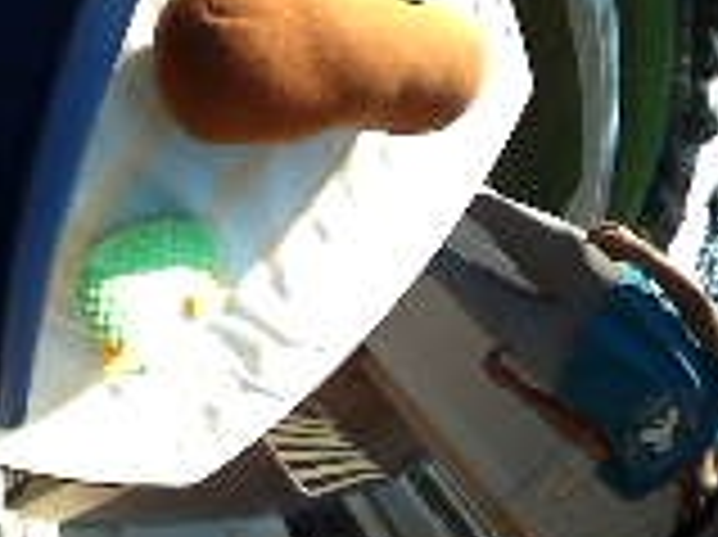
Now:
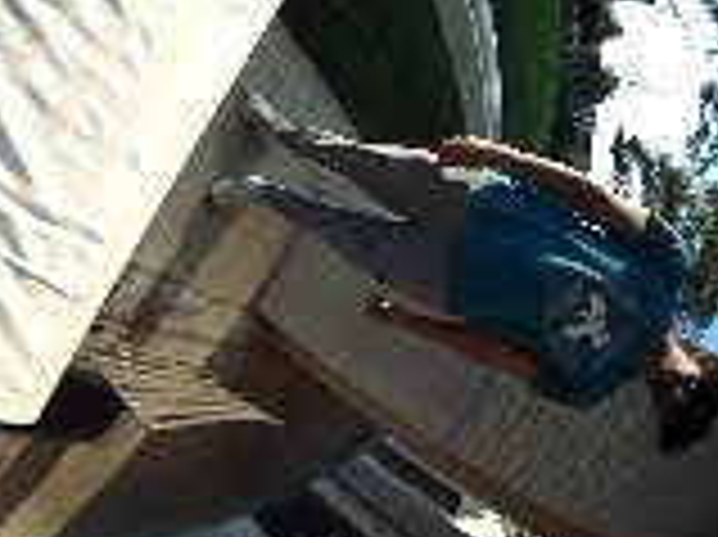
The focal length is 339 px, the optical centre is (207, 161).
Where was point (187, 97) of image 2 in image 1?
[441, 213]
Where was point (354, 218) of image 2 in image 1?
[492, 280]
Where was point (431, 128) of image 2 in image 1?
[551, 163]
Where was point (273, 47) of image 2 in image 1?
hidden
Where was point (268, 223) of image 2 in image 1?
hidden
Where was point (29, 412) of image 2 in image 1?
[197, 477]
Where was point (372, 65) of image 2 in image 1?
hidden
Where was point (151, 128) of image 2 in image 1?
[405, 249]
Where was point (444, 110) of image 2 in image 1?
[566, 144]
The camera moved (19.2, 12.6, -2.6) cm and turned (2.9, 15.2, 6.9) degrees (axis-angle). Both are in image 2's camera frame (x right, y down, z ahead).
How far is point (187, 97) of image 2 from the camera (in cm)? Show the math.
Match in image 1: (441, 213)
Lens distortion: too large to triangulate
Estimated depth ≈ 40.2 cm
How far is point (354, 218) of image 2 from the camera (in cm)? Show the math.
Match in image 1: (492, 280)
Lens distortion: too large to triangulate
Estimated depth ≈ 113.7 cm
